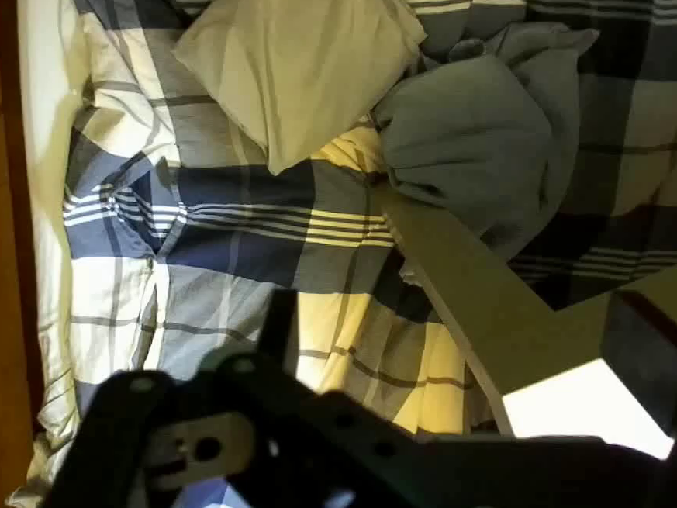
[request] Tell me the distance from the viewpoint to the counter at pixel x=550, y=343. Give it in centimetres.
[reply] Approximately 28.6 centimetres.
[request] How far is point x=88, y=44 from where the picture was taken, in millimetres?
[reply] Approximately 554 millimetres.
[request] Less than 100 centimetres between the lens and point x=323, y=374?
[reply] Yes.
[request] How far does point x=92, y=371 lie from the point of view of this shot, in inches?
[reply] Approximately 27.0 inches.
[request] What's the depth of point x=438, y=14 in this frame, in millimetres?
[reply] Approximately 540 millimetres.
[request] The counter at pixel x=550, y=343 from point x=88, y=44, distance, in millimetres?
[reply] Approximately 506 millimetres.
